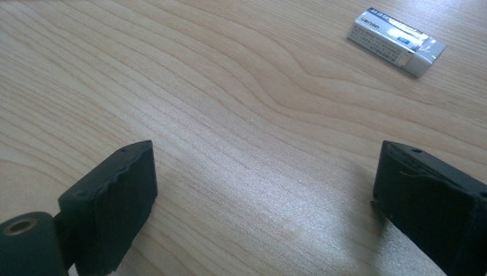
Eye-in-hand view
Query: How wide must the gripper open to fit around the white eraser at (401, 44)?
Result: It measures about 0.8 inches.
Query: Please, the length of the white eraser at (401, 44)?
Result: It measures roughly 1.6 inches.
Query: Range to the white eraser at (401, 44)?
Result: It's roughly 4.8 inches from the lens.
